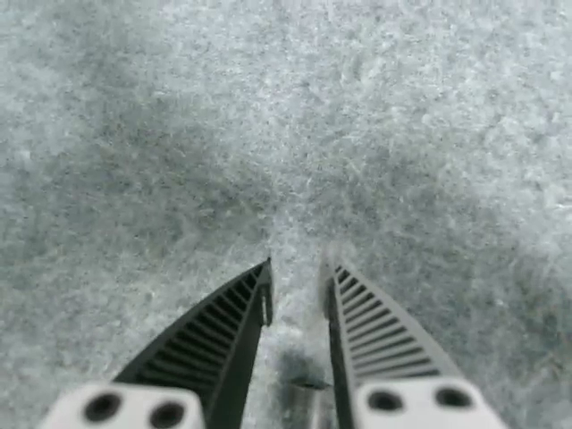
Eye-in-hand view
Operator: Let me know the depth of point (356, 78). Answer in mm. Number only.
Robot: 185
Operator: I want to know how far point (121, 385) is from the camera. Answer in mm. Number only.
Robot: 78
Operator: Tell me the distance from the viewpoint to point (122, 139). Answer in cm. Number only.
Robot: 17.5
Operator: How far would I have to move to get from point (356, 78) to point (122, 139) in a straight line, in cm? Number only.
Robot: 10.7
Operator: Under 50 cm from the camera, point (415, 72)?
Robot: Yes.
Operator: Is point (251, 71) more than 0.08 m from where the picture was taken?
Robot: Yes.
